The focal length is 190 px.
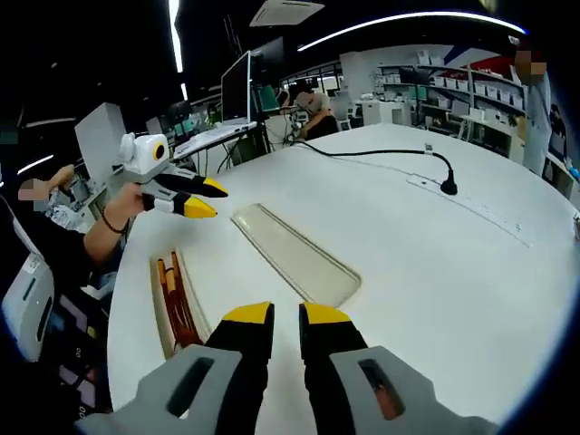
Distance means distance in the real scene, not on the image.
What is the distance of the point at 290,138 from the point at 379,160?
1.78 meters

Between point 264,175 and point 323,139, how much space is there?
346 millimetres

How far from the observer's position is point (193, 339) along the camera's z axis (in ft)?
0.46

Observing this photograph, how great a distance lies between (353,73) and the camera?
4.10 m

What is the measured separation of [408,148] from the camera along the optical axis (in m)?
0.47

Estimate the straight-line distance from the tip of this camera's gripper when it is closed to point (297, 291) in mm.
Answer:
57

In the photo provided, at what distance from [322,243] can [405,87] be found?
5.03m

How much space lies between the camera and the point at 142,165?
8.36 inches

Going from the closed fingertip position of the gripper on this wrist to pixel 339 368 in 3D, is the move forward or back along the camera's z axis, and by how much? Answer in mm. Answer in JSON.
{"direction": "back", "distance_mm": 82}

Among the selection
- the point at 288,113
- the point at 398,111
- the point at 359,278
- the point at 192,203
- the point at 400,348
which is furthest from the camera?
the point at 398,111

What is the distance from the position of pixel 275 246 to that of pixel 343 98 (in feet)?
10.17

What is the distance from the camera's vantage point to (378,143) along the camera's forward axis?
1.752ft

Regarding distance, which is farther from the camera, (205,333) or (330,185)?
(330,185)

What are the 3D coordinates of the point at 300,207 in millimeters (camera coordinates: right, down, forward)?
(21, -18, 310)

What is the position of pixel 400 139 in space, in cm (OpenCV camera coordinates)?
(40.7, -28.5, 56.0)

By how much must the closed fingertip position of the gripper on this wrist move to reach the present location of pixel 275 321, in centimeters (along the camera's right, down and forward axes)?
(-2.2, 4.0, 3.0)

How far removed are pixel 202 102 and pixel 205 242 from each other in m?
5.37

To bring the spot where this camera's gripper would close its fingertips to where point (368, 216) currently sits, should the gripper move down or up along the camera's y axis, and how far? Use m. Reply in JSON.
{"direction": "up", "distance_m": 0.058}

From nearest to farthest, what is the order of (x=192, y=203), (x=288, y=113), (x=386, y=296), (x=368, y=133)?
(x=386, y=296) < (x=192, y=203) < (x=368, y=133) < (x=288, y=113)

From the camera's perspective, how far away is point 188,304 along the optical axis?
186 millimetres

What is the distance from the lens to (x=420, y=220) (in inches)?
8.71

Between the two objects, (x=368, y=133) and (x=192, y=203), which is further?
(x=368, y=133)

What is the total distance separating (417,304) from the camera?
0.13m

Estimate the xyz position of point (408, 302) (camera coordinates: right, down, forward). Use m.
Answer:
(0.113, 0.079, 0.140)

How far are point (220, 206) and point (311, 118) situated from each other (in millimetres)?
2055

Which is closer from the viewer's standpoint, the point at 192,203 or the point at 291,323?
the point at 291,323

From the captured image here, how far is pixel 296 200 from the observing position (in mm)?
330
